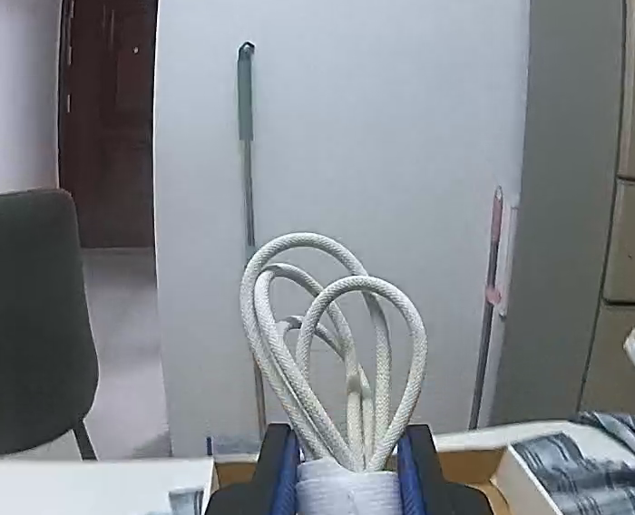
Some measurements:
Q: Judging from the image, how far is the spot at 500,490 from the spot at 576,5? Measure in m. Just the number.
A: 1.09
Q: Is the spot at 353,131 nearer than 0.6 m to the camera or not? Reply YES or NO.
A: NO.
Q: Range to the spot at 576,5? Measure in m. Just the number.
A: 1.06
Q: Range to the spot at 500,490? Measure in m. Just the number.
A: 0.41
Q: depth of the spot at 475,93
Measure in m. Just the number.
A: 1.36
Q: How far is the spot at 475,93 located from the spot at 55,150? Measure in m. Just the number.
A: 3.33
